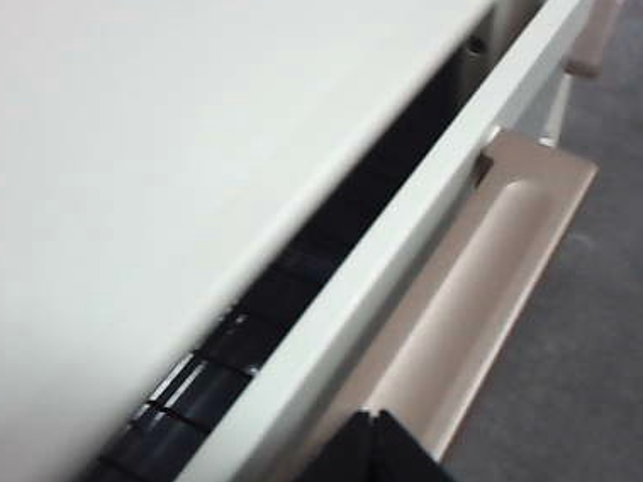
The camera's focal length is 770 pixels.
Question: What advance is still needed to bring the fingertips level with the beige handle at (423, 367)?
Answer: About 2.5 cm

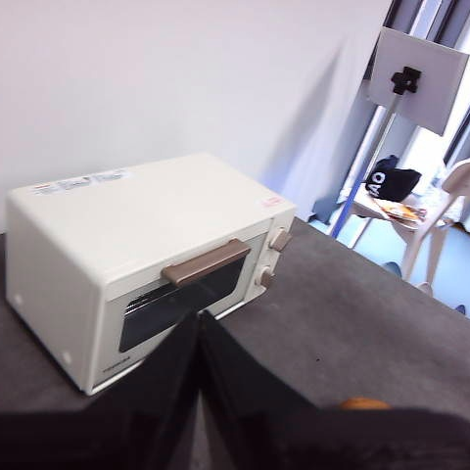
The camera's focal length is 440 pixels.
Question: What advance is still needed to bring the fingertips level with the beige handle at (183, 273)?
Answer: About 34.9 cm

